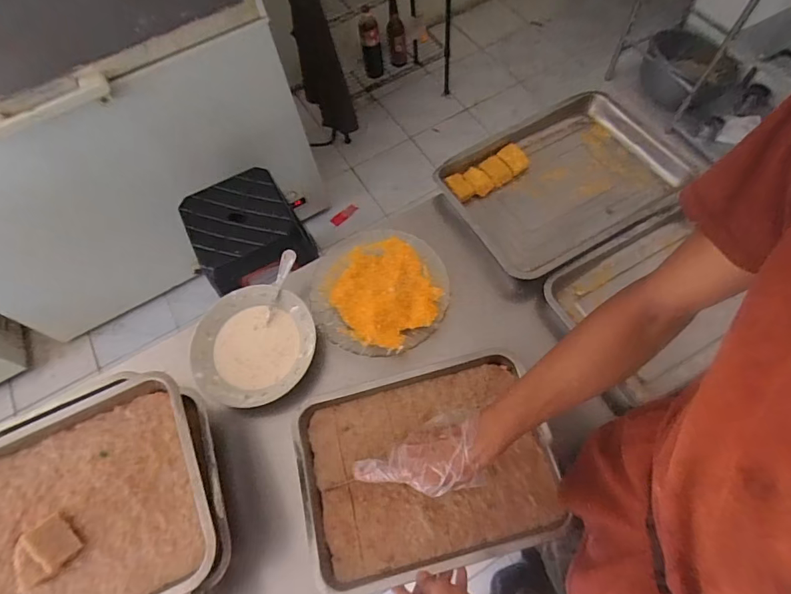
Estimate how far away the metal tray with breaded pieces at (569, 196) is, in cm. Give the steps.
Edge pixels: (497, 263), (697, 154)
Real size ~ 40.5 cm
Size in pixels = sqrt((697 - 497)**2 + (263 - 154)**2) = 228 px
Focal length ~ 440 px
Distance from the camera = focal length * real size / size in pixels = 440 * 40.5 / 228 = 78.2 cm
